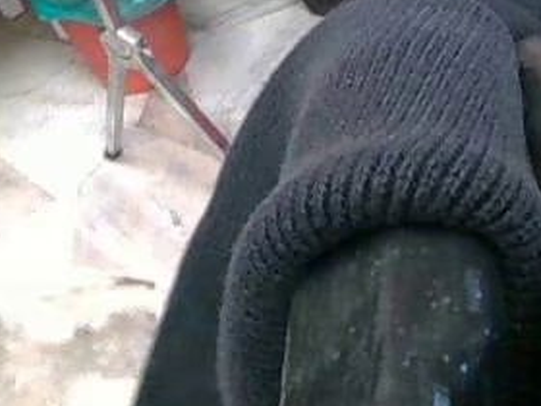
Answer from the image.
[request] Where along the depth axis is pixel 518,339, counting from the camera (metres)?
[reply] roughly 0.060 metres
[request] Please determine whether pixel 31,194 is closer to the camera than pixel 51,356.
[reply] no
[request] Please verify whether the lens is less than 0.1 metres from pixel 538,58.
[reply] yes
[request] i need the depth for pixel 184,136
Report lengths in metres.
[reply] roughly 1.363 metres
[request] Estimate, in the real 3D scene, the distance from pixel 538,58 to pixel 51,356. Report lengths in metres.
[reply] roughly 1.109 metres
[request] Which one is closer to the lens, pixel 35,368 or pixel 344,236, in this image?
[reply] pixel 344,236
